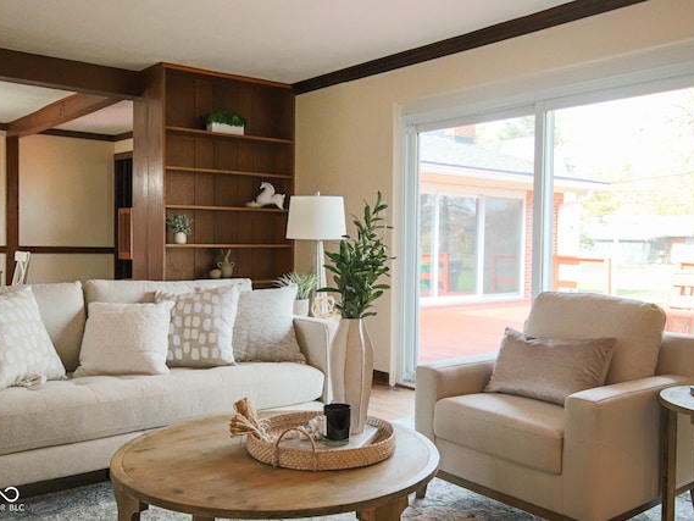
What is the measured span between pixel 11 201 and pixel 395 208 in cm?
580

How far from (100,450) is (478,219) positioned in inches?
119

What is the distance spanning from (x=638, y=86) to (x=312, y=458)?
2944 mm

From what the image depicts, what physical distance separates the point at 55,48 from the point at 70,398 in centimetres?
330

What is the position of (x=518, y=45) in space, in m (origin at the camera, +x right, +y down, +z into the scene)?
(1.09, -1.36, 4.37)

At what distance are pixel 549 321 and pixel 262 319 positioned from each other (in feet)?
5.00

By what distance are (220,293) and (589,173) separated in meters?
2.32

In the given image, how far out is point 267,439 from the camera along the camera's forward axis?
7.15 feet

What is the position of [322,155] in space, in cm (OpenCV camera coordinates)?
(-21, -92, 604)

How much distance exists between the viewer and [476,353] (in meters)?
4.85

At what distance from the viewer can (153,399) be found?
3.11 m

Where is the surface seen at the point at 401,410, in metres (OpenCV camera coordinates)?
(0.36, 0.98, 4.53)

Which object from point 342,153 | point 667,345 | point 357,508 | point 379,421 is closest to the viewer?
point 357,508

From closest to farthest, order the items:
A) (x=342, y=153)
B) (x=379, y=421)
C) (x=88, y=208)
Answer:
1. (x=379, y=421)
2. (x=342, y=153)
3. (x=88, y=208)

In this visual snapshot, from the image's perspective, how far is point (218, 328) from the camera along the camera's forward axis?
3572mm

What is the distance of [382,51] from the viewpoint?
5149 millimetres

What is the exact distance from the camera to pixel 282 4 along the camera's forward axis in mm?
4159

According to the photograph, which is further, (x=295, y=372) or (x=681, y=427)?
(x=295, y=372)

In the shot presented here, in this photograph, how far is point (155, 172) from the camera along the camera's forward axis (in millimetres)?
5754

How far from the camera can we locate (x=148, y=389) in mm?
3117

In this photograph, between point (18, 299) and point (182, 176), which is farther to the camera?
point (182, 176)

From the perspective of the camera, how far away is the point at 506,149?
4.65m

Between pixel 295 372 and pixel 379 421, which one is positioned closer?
pixel 379 421
